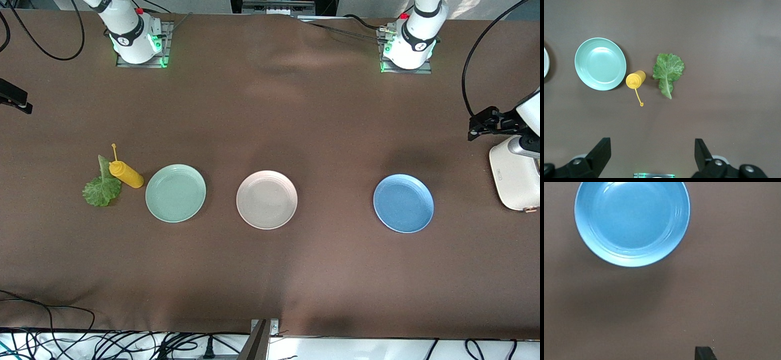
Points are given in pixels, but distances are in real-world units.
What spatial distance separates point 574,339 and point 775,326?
39.3cm

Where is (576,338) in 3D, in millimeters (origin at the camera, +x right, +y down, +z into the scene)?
(-166, 129, 596)

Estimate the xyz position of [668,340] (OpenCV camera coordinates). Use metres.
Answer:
(0.009, 0.134, 0.626)

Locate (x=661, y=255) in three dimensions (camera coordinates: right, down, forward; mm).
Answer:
(-3, -27, 548)

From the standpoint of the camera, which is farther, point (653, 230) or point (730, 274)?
point (730, 274)

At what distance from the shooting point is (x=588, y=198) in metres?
0.52

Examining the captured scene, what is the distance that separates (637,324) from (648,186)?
26.2cm

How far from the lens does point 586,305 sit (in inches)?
22.89

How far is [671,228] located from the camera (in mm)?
550

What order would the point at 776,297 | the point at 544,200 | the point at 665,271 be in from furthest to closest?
the point at 776,297, the point at 665,271, the point at 544,200

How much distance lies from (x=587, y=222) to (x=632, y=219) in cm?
7.9

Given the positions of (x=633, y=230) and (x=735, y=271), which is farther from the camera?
(x=735, y=271)

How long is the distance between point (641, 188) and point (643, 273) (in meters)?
0.16

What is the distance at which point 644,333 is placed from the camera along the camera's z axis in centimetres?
61.5

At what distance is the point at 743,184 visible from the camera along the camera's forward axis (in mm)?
563

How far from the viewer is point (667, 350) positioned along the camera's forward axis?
2.073 ft

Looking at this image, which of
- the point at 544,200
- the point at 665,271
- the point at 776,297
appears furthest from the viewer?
the point at 776,297

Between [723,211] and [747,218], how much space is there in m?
0.05

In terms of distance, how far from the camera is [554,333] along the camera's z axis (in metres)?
0.59

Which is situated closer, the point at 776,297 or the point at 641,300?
the point at 641,300

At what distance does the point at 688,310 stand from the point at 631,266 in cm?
14.9

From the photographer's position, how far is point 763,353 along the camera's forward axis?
664mm

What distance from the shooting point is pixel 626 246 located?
1.815 ft
